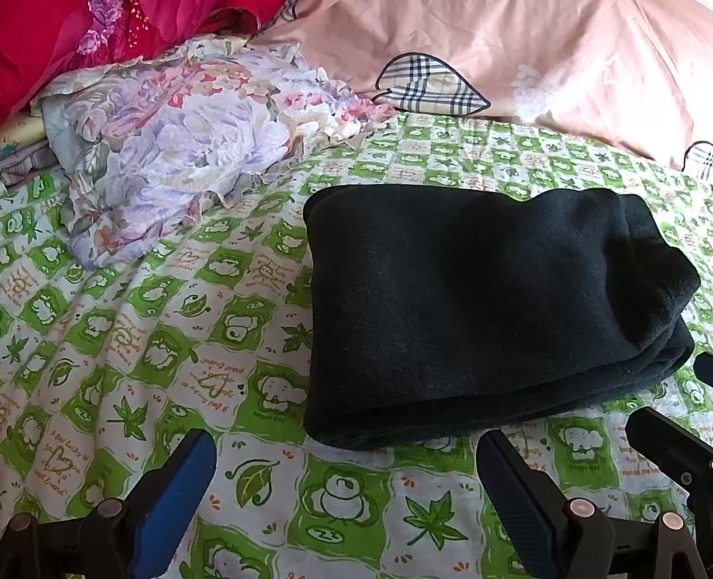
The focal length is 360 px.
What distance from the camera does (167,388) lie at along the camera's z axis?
6.77 inches

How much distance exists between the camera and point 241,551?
10.8 centimetres

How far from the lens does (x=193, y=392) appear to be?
17.2cm

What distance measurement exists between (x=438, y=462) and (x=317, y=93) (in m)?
0.488

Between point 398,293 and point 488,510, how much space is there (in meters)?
0.103

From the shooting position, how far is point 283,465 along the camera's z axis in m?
0.144

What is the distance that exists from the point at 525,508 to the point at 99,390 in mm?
221

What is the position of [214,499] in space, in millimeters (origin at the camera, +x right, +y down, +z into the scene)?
(-61, 89, 127)

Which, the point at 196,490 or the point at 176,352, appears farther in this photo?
the point at 176,352

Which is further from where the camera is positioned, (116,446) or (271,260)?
(271,260)

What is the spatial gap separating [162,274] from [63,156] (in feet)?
0.671

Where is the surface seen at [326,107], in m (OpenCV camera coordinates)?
(-0.039, -0.260, 0.464)

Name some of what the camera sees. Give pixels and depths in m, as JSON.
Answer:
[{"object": "bed sheet", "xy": [61, 350], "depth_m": 0.184}, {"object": "pants", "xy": [482, 315], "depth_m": 0.152}]

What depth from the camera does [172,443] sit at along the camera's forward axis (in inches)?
5.75

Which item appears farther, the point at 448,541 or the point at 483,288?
the point at 483,288

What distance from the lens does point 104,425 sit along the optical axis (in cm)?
14.4

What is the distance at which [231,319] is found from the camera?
22.1 cm

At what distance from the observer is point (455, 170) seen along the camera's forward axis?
1.279 ft
